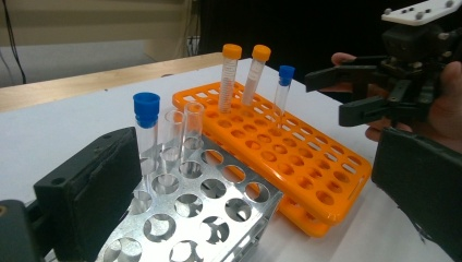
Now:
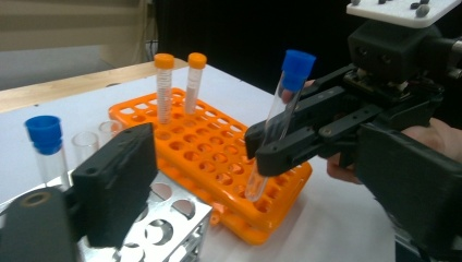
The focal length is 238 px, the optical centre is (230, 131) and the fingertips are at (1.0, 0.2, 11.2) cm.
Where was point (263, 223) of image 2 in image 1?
[327, 215]
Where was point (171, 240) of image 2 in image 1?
[249, 219]
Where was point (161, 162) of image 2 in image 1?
[225, 147]
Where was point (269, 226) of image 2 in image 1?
[333, 219]
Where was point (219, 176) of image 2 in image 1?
[281, 166]
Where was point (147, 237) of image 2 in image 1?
[227, 212]
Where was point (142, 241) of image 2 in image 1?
[223, 216]
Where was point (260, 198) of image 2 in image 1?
[323, 191]
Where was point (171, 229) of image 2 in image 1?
[248, 209]
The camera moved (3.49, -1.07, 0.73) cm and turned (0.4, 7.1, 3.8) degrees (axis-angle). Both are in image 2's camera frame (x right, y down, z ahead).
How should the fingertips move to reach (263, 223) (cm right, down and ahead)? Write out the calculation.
In image 1: (327, 215)
Lens distortion: small
Without the rotation = (327, 215) rotated by (-0.4, -7.1, -3.8) degrees = (299, 208)
Parallax in x = 299 − 263 = 36 px
Pixels from centre = 299 − 230 = 69 px
Depth = (focal length × move right − pixels from centre × move ahead) ÷ parallax = (238 × 3.49 − 69 × 0.73) ÷ 36 = (830.62 − 50.37) ÷ 36 = 780.25 ÷ 36 = 21.7 cm
Right of the camera = (x − centre x) × depth ÷ focal length = (263 − 230) × 21.7 ÷ 238 = 3.0 cm
Down from the camera = (y − centre y) × depth ÷ focal length = (223 − 131) × 21.7 ÷ 238 = 8.4 cm
Offset = (right, down, depth) − fingertips = (3.0, 8.4, 21.7) − (1.0, 0.2, 11.2) = (2.0, 8.2, 10.5) cm
Between the fingers? no
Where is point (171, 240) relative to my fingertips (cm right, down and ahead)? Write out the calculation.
In image 1: (249, 219)
Lens distortion: small
Without the rotation = (249, 219) rotated by (-0.4, -7.1, -3.8) degrees = (225, 220)
Parallax in x = 225 − 171 = 54 px
Pixels from centre = 225 − 230 = -5 px
Depth = (focal length × move right − pixels from centre × move ahead) ÷ parallax = (238 × 3.49 − (-5) × 0.73) ÷ 54 = (830.62 − (-3.65)) ÷ 54 = 834.27 ÷ 54 = 15.4 cm
Right of the camera = (x − centre x) × depth ÷ focal length = (171 − 230) × 15.4 ÷ 238 = -3.8 cm
Down from the camera = (y − centre y) × depth ÷ focal length = (240 − 131) × 15.4 ÷ 238 = 7.1 cm
Offset = (right, down, depth) − fingertips = (-3.8, 7.1, 15.4) − (1.0, 0.2, 11.2) = (-4.8, 6.9, 4.2) cm
Between the fingers? no
